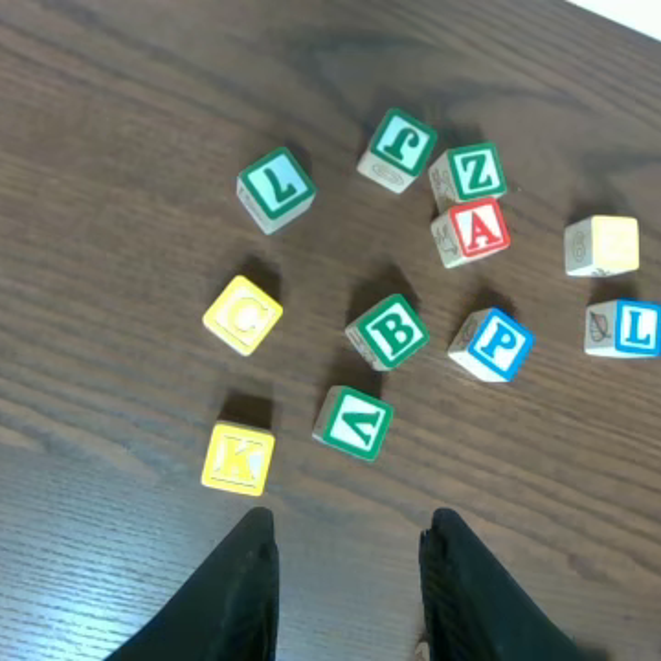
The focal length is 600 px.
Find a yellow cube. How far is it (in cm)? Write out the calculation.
Location: (241, 314)
Edges: (223, 340), (261, 291)
Size in pixels = sqrt((261 - 223)^2 + (340 - 291)^2) = 62 px
True size ≈ 3.1 cm
Distance = focal length * true size / size in pixels = 600 * 3.1 / 62 = 30.0 cm
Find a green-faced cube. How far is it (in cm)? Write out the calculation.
Location: (274, 184)
Edges: (257, 163), (293, 217)
Size in pixels = sqrt((293 - 257)^2 + (217 - 163)^2) = 65 px
True size ≈ 3.3 cm
Distance = focal length * true size / size in pixels = 600 * 3.3 / 65 = 30.5 cm
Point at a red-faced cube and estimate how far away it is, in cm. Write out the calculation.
Location: (470, 230)
Edges: (436, 243), (503, 219)
Size in pixels = sqrt((503 - 436)^2 + (243 - 219)^2) = 71 px
True size ≈ 3.9 cm
Distance = focal length * true size / size in pixels = 600 * 3.9 / 71 = 33.0 cm
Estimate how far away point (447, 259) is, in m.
0.35
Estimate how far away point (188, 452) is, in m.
0.31
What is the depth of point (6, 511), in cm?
29.4
